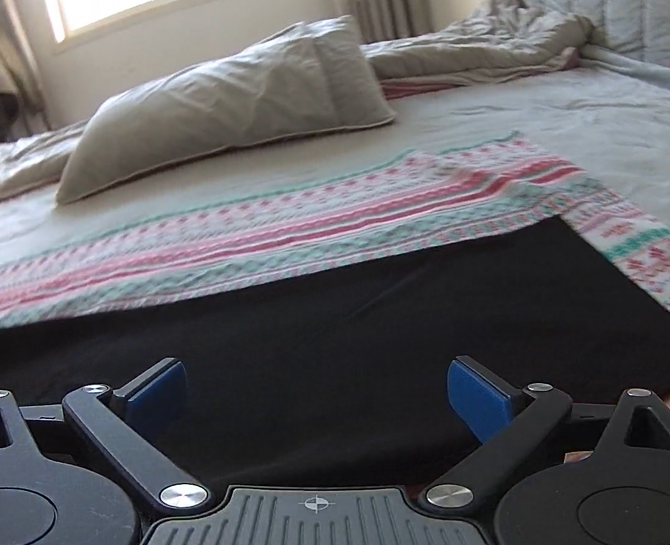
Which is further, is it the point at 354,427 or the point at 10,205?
the point at 10,205

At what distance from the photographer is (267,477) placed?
22.8 centimetres

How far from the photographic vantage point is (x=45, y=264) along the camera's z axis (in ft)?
1.73

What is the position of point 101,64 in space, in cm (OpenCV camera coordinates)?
(-120.1, -106.5, 193.4)

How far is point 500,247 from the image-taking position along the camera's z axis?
374mm

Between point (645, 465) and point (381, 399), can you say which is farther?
point (381, 399)

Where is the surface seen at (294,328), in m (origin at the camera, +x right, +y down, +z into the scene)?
(-0.030, 0.042, 0.337)

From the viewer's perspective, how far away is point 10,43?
1.61 metres

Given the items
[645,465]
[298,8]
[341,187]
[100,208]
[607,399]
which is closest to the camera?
[645,465]

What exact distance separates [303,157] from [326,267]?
32.2 centimetres

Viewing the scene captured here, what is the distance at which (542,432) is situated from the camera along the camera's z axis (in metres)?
0.07

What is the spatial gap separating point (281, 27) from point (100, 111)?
5.073 feet

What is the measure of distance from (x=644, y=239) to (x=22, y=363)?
58.3cm

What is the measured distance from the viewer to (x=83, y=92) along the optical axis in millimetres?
1965

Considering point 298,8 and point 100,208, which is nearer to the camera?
point 100,208

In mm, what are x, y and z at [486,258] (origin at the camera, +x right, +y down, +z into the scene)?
(127, -11, 365)

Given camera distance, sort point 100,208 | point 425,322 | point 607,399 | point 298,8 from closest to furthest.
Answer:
1. point 607,399
2. point 425,322
3. point 100,208
4. point 298,8

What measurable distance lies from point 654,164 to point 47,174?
47.03 inches

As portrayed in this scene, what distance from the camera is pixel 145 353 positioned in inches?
13.31

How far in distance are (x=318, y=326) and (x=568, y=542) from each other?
29.2cm

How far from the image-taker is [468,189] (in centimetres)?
47.8

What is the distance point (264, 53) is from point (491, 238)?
620 millimetres

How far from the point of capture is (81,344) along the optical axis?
1.179 feet
